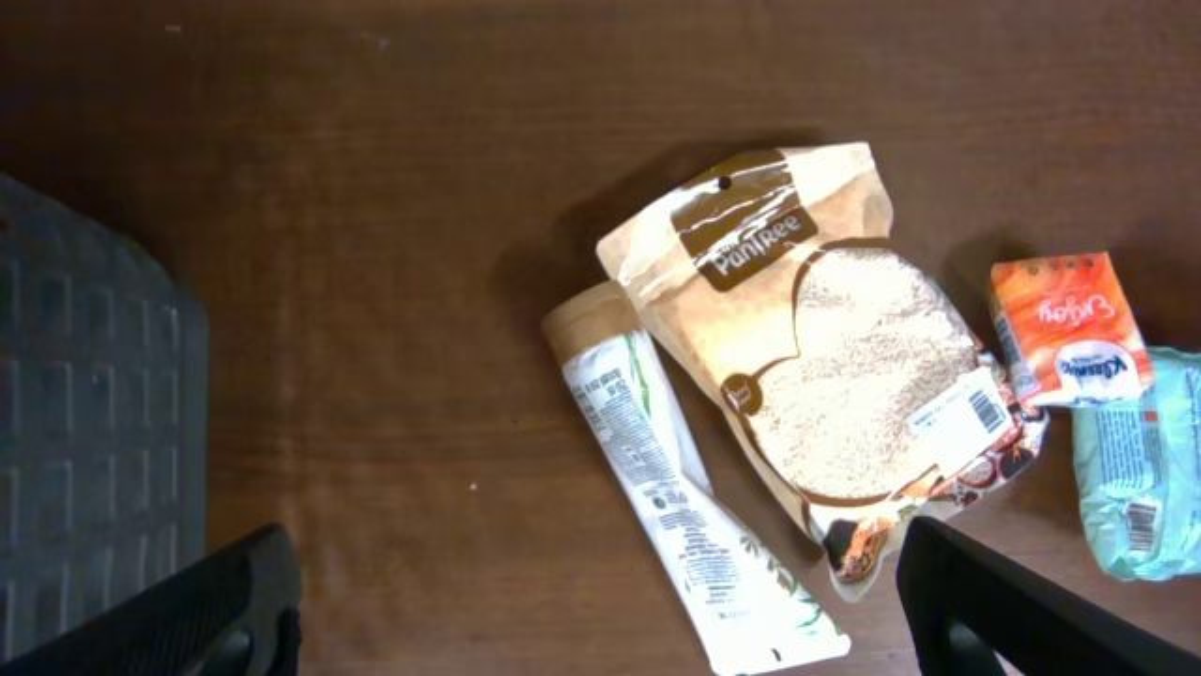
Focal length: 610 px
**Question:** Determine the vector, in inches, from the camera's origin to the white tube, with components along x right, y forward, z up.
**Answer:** 3.2, 11.9, -5.7

